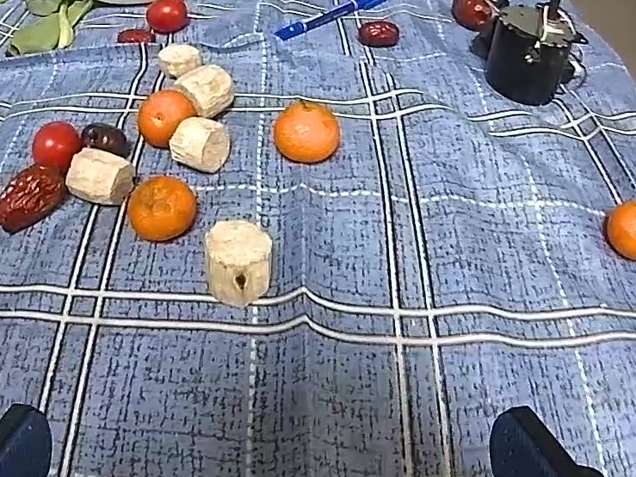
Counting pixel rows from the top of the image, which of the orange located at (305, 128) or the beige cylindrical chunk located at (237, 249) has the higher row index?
the beige cylindrical chunk
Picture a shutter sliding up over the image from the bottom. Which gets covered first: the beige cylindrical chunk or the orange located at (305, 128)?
the beige cylindrical chunk
